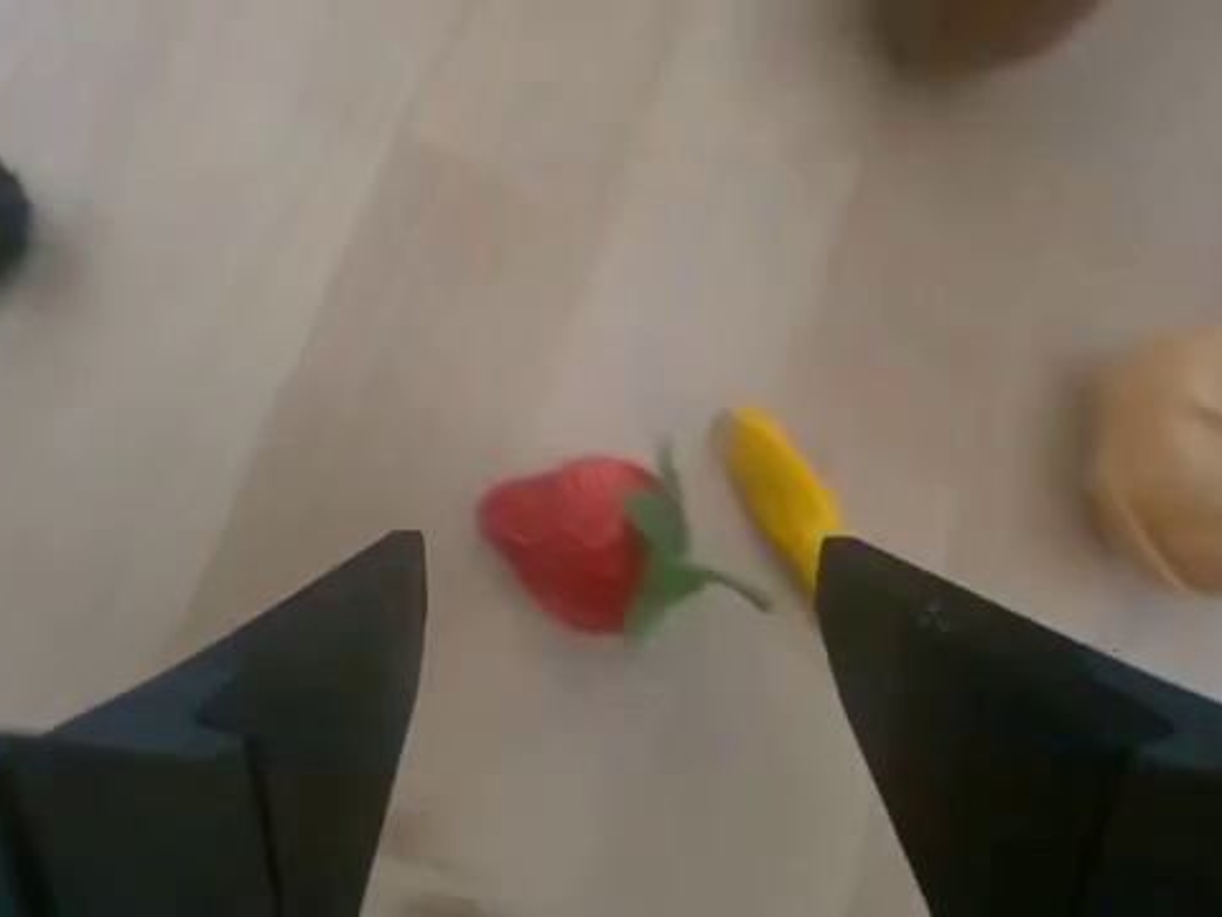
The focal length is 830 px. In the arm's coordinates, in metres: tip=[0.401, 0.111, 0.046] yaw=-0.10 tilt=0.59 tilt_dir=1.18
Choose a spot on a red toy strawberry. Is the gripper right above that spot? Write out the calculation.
Red toy strawberry: pixel (584, 523)
Where the gripper would land: (552, 600)
Error right in the image ≈ 0.003 m
Error up in the image ≈ 0.012 m
Image right, in the arm's axes = (cos(yaw), sin(yaw)) = (cos(-0.10), sin(-0.10)) = (0.995, -0.100)
Image up, in the arm's axes = (-sin(yaw), cos(yaw)) = (0.100, 0.995)
Move = error right × image right + error up × image up = 0.003 × (0.995, -0.100) + 0.012 × (0.100, 0.995) = (0.004, 0.012) m
New position = tip + move = (0.401, 0.111) + (0.004, 0.012) = (0.405, 0.123) m
Distance to move = √(0.004² + 0.012²) = 0.013 m
Lined up (within 0.02 m)? 0.013 < 0.02, so yes
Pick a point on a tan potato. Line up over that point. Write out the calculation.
Tan potato: pixel (1218, 485)
Where the gripper would land: (552, 600)
Error right in the image ≈ 0.127 m
Error up in the image ≈ 0.021 m
Image right, in the arm's axes = (cos(yaw), sin(yaw)) = (cos(-0.10), sin(-0.10)) = (0.995, -0.100)
Image up, in the arm's axes = (-sin(yaw), cos(yaw)) = (0.100, 0.995)
Move = error right × image right + error up × image up = 0.127 × (0.995, -0.100) + 0.021 × (0.100, 0.995) = (0.128, 0.008) m
New position = tip + move = (0.401, 0.111) + (0.128, 0.008) = (0.529, 0.119) m
Distance to move = √(0.128² + 0.008²) = 0.128 m
Lined up before moving (within 0.02 m)? 0.128 ≥ 0.02, so no
